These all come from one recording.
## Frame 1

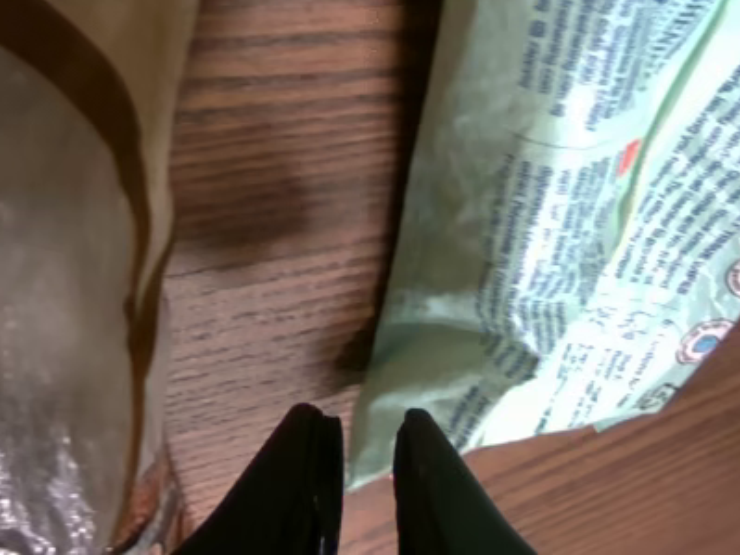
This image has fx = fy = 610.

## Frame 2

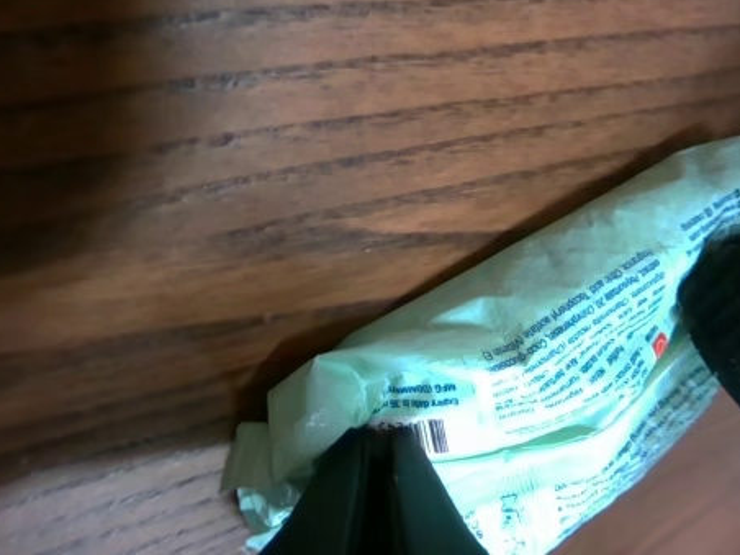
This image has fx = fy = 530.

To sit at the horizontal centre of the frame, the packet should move left.
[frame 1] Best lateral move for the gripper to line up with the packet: right.
